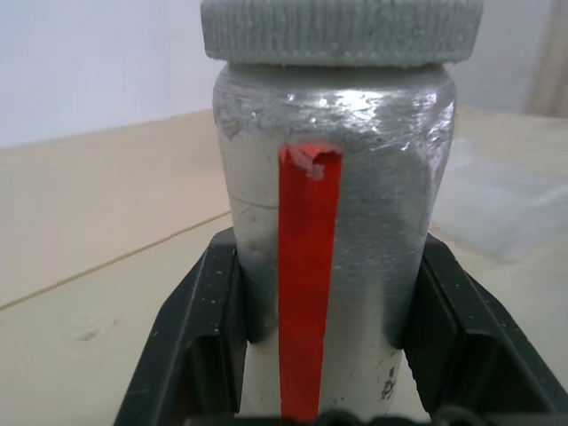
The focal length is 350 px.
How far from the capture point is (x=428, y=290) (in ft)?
0.225

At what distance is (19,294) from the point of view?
0.635ft

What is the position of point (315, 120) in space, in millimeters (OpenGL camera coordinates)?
(5, 15, -56)

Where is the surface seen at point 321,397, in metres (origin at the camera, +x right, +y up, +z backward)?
(0.008, -0.041, -0.079)

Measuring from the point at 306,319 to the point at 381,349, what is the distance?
0.022 metres

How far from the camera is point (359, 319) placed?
0.067 m

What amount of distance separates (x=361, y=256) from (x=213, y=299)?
0.092ft

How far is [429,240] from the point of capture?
79mm

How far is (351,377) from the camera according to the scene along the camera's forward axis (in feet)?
0.249

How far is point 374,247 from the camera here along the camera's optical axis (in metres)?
0.061

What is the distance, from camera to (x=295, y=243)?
58mm

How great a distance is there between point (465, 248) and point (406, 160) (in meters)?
0.197

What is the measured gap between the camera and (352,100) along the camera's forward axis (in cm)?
5.5

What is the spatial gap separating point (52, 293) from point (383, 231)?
0.667 feet

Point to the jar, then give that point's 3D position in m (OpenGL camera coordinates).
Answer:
[333,223], at (0.008, -0.001, -0.057)

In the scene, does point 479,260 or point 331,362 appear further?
point 479,260

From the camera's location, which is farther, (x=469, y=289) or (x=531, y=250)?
(x=531, y=250)
